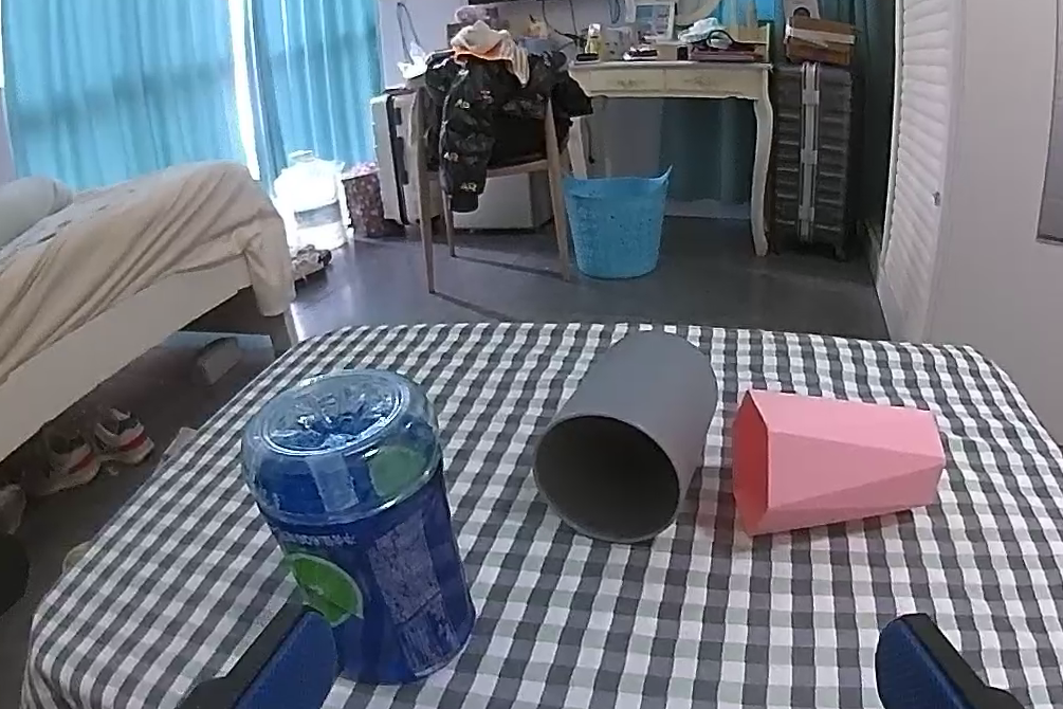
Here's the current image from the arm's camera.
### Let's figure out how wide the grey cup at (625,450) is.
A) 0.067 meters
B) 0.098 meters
A)

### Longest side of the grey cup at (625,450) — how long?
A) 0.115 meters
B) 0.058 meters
A)

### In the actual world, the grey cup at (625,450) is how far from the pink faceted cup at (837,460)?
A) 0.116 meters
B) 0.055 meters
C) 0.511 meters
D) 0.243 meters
A)

